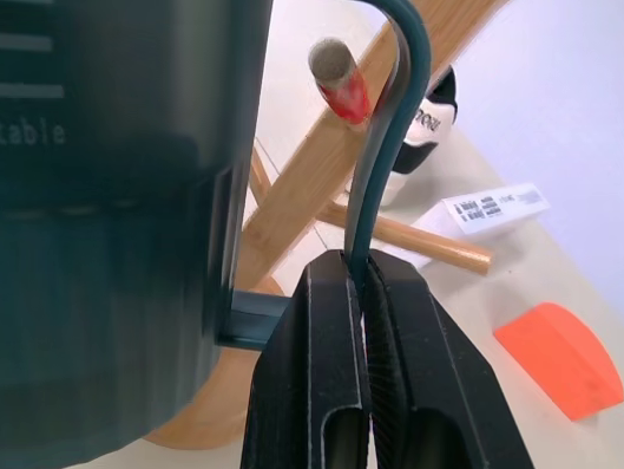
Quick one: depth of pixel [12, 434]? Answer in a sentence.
As far as I can tell, pixel [12, 434] is 77 mm from the camera.
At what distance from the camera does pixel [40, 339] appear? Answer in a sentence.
Seen from the camera, pixel [40, 339] lies at a depth of 69 mm.
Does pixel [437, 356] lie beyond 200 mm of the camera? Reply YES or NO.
NO.
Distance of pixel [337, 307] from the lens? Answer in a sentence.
The z-distance from the camera to pixel [337, 307] is 72 mm.
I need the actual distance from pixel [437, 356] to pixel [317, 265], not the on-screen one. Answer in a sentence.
Pixel [437, 356] and pixel [317, 265] are 27 mm apart.
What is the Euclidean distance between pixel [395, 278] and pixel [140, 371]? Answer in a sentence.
From pixel [395, 278] to pixel [140, 371] it is 48 mm.
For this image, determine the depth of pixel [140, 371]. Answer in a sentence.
In camera coordinates, pixel [140, 371] has a depth of 82 mm.
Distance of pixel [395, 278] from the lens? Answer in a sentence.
Pixel [395, 278] sits 80 mm from the camera.
